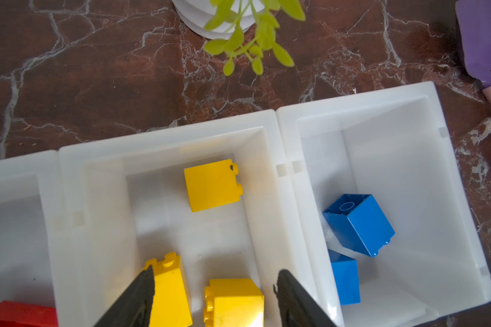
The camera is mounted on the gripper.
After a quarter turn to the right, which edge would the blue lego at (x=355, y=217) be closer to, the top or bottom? bottom
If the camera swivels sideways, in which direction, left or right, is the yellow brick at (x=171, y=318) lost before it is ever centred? right
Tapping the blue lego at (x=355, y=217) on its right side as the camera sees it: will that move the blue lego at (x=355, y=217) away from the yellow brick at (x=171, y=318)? no
